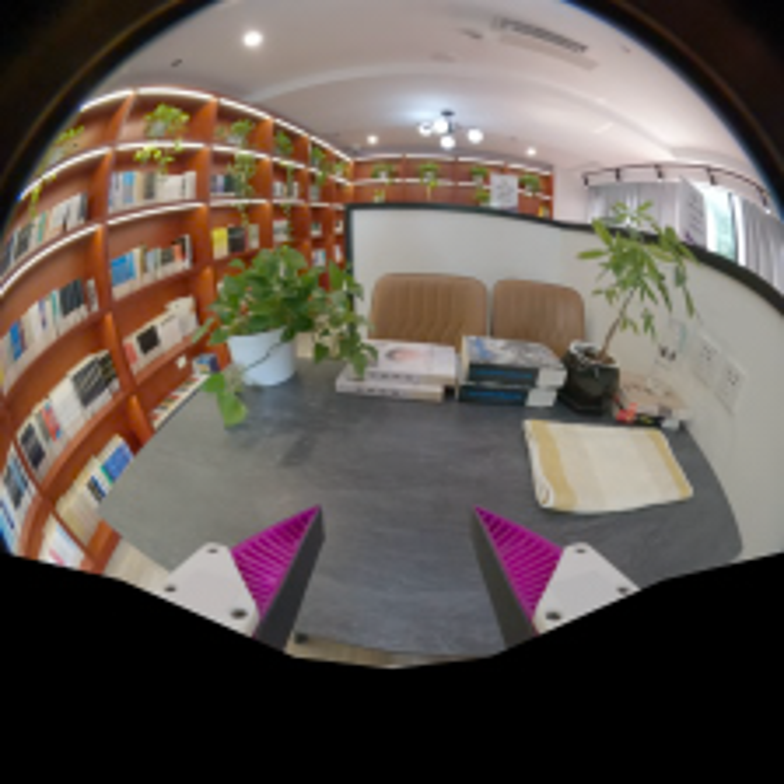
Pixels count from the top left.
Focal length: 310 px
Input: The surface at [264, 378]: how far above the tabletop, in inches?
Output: ~0.8 inches
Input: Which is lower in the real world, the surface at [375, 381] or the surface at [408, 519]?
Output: the surface at [408, 519]
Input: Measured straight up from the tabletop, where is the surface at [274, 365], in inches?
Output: ~1.7 inches
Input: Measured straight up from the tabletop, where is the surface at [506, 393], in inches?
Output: ~1.0 inches
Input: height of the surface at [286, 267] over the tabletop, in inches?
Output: ~9.8 inches
